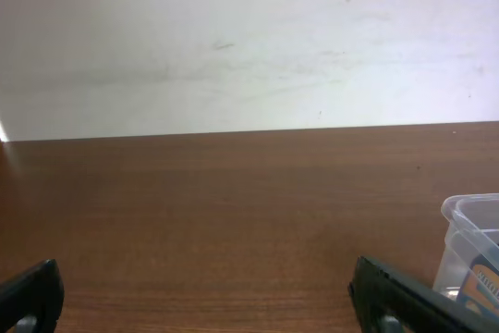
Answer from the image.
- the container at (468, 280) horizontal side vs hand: Right
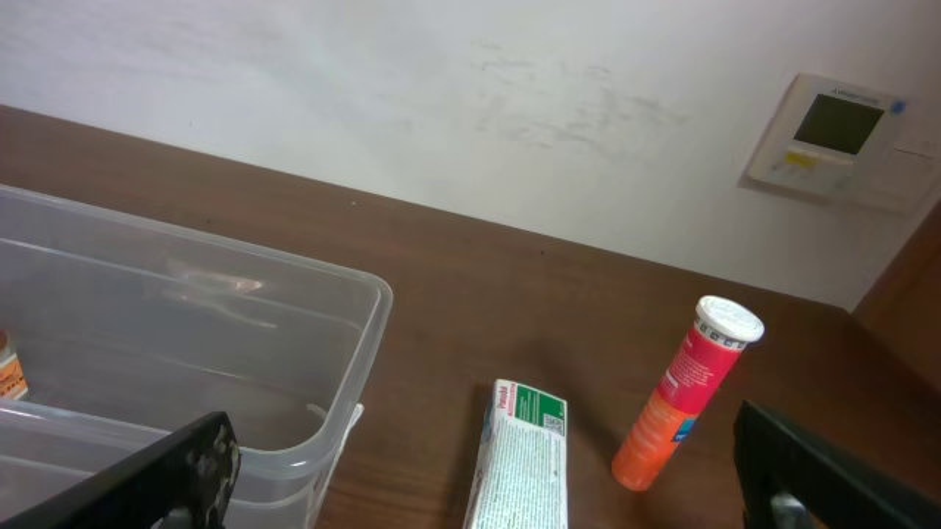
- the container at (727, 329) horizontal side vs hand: Right
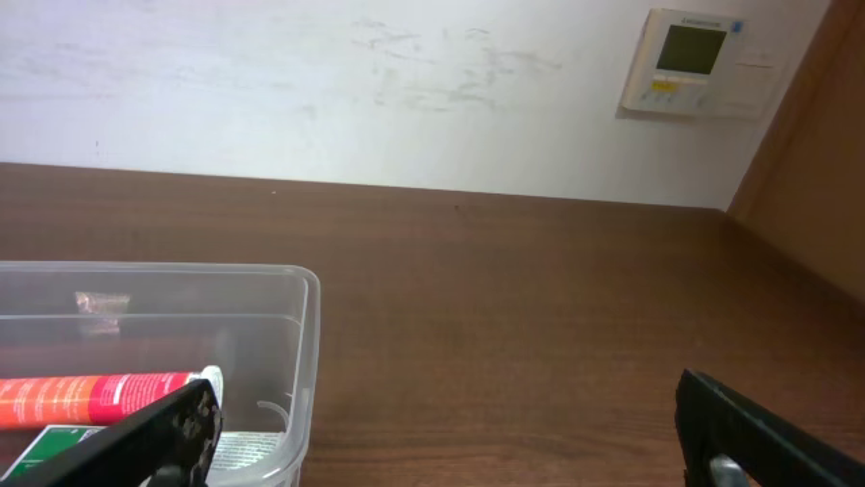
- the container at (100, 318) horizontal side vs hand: Left
